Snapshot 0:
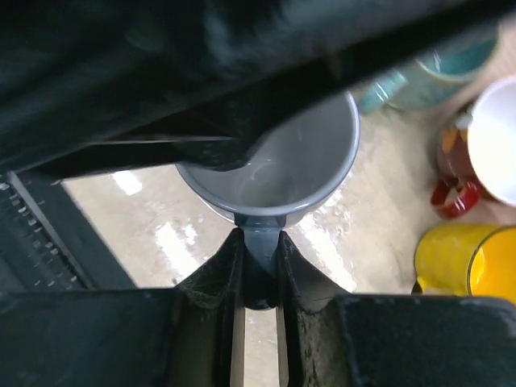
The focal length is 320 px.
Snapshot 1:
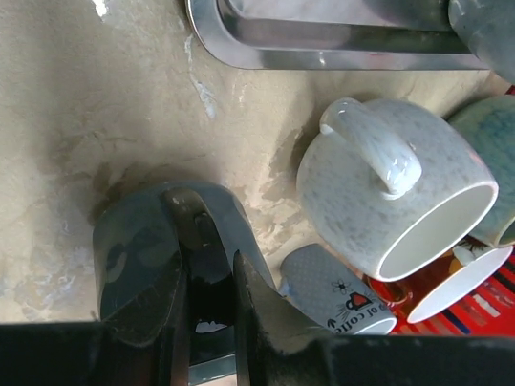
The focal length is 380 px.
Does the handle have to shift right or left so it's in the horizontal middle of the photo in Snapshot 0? Left
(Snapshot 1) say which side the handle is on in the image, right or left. Right
